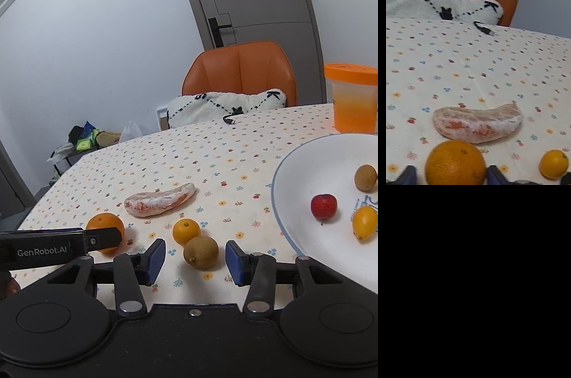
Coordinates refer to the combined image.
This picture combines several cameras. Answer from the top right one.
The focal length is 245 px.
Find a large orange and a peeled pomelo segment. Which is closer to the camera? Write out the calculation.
Large orange: pixel (455, 171), depth ≈ 13.9 cm
Peeled pomelo segment: pixel (478, 122), depth ≈ 19.6 cm
Comparison: 13.9 < 19.6
Closer to the camera: large orange
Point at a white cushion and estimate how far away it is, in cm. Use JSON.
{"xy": [423, 0], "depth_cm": 68.7}
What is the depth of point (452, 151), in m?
0.146
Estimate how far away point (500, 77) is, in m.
0.301
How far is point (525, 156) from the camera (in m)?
0.207
